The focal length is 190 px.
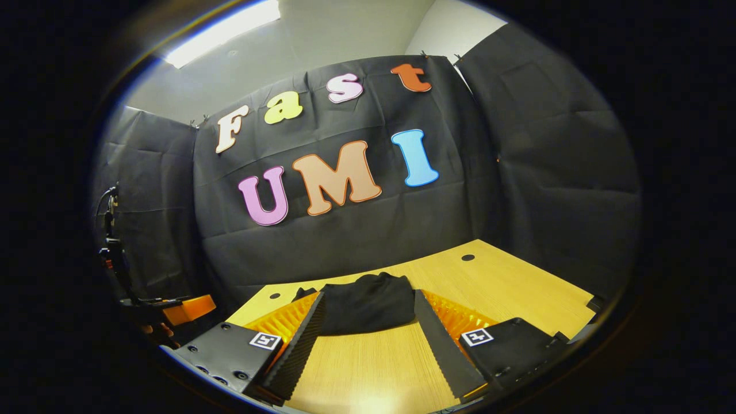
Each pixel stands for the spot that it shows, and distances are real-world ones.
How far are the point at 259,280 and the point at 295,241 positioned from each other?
0.368m

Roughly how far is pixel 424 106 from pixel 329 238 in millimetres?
889

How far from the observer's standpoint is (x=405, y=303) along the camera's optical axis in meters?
0.450

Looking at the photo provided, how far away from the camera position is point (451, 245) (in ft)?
2.705

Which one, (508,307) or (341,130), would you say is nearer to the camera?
(508,307)

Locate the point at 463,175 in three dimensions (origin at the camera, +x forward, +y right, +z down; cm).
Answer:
(77.5, 46.6, -26.3)

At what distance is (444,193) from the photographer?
794mm

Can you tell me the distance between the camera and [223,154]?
2.624 ft

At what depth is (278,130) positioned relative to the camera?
30.62 inches

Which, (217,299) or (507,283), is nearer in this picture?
(507,283)

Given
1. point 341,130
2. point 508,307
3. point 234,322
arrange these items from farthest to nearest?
point 341,130, point 234,322, point 508,307

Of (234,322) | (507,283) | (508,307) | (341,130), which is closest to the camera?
(508,307)

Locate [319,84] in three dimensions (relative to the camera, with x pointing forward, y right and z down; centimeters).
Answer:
(72.9, -23.4, -85.3)

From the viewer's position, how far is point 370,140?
78.3cm

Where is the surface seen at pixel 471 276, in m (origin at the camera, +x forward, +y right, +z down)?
(0.509, 0.342, 0.183)

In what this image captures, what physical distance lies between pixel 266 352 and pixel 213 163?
124.4 centimetres

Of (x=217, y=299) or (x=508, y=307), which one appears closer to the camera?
(x=508, y=307)

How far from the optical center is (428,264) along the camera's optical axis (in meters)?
0.696

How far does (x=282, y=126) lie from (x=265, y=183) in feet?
1.126

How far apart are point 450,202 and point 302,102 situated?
93.1 cm

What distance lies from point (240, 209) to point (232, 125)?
602mm

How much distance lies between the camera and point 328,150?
0.790 meters

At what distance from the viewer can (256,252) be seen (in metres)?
0.879
